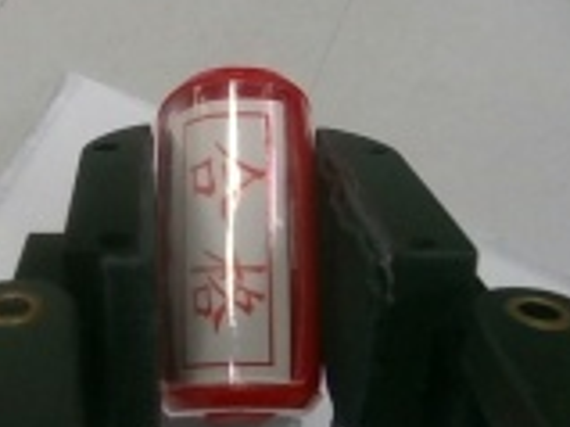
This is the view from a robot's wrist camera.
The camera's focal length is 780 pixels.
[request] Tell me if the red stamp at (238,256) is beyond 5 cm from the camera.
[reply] yep
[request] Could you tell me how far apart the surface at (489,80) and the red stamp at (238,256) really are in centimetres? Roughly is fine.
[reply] 16
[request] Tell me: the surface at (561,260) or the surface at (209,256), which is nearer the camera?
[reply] surface at (209,256)
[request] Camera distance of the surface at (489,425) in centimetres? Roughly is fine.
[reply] 8
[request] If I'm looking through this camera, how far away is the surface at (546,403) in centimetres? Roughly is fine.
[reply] 7
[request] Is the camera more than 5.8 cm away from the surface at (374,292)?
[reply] yep
